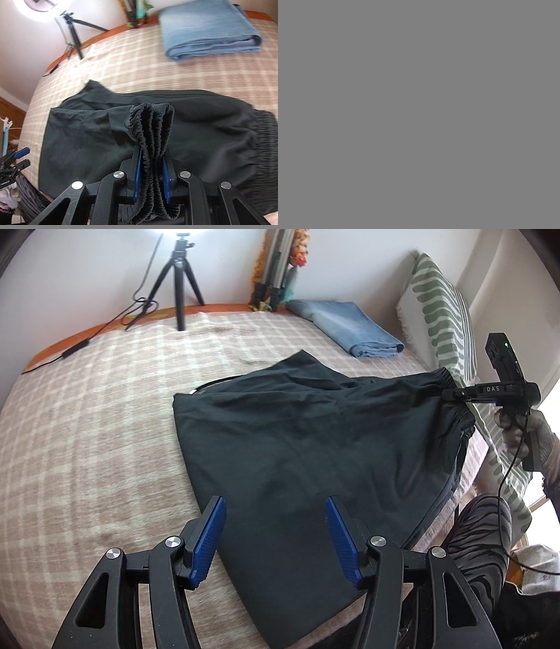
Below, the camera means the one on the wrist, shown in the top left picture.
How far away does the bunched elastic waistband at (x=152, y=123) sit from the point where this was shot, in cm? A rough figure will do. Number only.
10
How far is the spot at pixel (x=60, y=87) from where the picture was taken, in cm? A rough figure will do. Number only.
43
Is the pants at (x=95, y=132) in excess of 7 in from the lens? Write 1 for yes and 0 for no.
1
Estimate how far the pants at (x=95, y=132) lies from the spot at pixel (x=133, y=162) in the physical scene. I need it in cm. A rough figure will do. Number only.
16
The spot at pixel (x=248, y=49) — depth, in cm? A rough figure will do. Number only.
20
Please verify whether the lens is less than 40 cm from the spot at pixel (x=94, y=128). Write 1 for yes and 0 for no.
1
